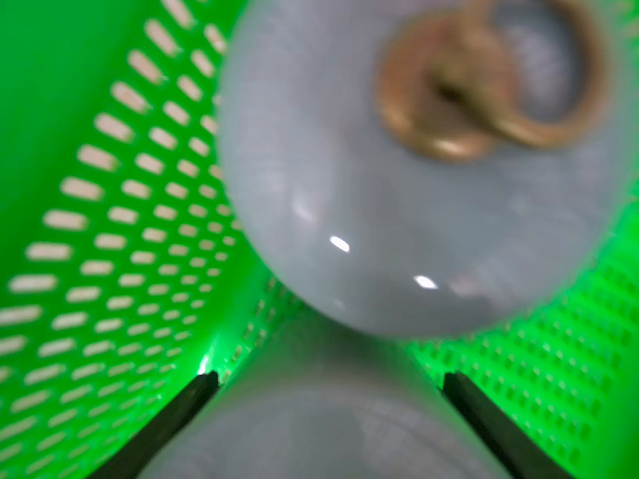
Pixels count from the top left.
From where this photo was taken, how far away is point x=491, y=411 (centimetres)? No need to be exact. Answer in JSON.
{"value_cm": 6}

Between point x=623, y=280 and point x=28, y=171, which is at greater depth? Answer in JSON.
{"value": "point x=623, y=280"}

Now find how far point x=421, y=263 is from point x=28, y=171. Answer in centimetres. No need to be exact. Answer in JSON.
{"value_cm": 7}

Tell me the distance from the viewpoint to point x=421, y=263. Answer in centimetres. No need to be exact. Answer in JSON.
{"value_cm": 4}

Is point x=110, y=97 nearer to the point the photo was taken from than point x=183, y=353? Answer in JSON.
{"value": true}

